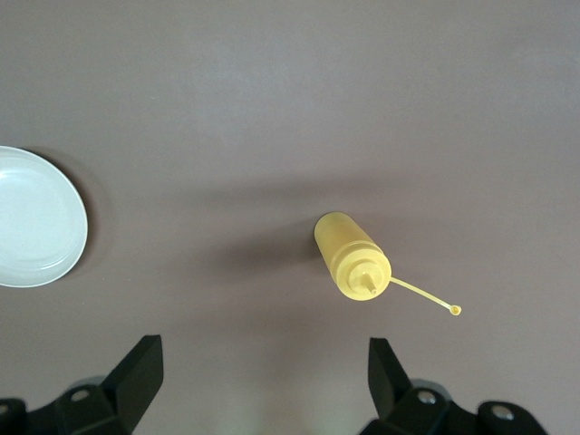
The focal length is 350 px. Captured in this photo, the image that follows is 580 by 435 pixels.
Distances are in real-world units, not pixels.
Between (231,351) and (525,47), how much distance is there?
0.64 m

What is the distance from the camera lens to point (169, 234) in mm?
519

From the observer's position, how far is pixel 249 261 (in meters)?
0.54

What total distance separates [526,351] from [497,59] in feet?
1.63

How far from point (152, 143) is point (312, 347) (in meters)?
0.41

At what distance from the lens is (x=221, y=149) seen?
0.49m

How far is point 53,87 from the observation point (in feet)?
1.51

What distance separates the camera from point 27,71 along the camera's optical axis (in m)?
0.45

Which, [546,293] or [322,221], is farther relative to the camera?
[546,293]

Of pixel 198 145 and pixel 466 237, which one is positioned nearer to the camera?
pixel 198 145

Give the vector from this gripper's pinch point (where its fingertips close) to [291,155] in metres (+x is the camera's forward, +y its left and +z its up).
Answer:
(0.341, -0.009, 0.151)

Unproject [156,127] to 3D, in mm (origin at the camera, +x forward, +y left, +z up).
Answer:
(482, 188, 126)

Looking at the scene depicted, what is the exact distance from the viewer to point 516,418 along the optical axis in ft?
0.30

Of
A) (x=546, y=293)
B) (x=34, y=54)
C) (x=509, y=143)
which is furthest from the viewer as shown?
(x=546, y=293)

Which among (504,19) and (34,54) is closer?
(34,54)

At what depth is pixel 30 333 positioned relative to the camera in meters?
0.54

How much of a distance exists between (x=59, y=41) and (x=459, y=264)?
65.9 cm

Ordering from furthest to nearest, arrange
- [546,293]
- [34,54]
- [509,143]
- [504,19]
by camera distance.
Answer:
1. [546,293]
2. [509,143]
3. [504,19]
4. [34,54]

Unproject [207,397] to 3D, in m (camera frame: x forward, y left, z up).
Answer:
(0.593, 0.145, -0.304)

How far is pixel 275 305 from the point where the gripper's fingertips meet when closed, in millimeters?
405

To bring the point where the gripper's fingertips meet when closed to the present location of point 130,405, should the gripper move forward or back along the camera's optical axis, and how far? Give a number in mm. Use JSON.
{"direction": "back", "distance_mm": 44}

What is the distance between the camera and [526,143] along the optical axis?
526mm

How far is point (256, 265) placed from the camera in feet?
1.78

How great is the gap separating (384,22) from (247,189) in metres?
0.30

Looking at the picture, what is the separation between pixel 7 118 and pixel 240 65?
0.32 m

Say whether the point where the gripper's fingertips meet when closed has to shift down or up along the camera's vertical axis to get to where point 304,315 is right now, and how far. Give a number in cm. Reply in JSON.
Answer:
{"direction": "down", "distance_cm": 9.8}

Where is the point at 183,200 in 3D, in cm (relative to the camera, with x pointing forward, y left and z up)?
(50.9, 15.8, 2.6)
